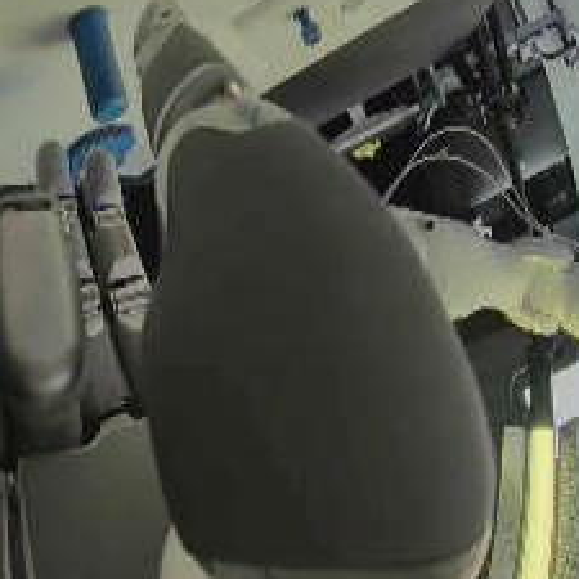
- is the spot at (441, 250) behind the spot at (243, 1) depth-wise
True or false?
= True
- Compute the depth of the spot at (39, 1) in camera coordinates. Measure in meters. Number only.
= 0.090
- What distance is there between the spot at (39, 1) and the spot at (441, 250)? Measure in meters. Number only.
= 0.439
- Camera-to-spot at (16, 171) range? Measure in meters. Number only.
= 0.207
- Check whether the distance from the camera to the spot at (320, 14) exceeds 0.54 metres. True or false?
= False
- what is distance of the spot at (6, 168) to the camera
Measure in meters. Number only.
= 0.193
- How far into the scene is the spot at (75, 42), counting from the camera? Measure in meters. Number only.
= 0.104
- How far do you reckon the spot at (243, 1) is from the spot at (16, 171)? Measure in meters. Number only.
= 0.206
